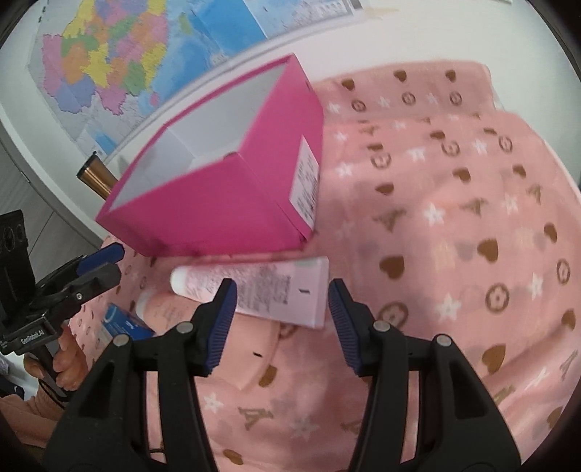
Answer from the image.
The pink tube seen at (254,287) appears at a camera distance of 6.4in.
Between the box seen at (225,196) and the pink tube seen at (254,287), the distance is 2.7in.
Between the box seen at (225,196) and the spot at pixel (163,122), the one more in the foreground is the box seen at (225,196).
